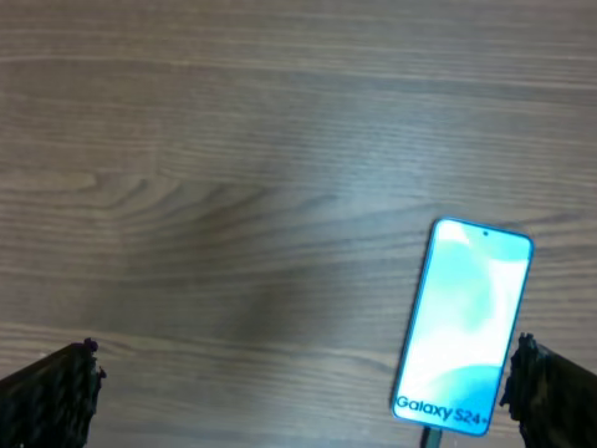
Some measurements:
Tell me how far into the scene the point at column 142, row 172 sits, measured from the camera. Roughly is fine.
31 centimeters

Straight-line distance, the point at column 340, row 84 to the point at column 142, row 172? Roughly is fine.
17 centimeters

Taking 20 centimeters as the threshold, is the point at column 340, row 84 beyond it from the camera?
yep

How far from the camera would you say the point at column 321, row 34 is? Roughly is fine.
31 centimeters

The point at column 593, row 234 is how far from the camera? Roughly is fine.
31 centimeters

Work out how far the point at column 462, row 205 is from the camera's viewpoint. Roughly is fine.
31 centimeters

depth from camera for the point at column 123, row 367
Roughly is fine.
31 centimeters

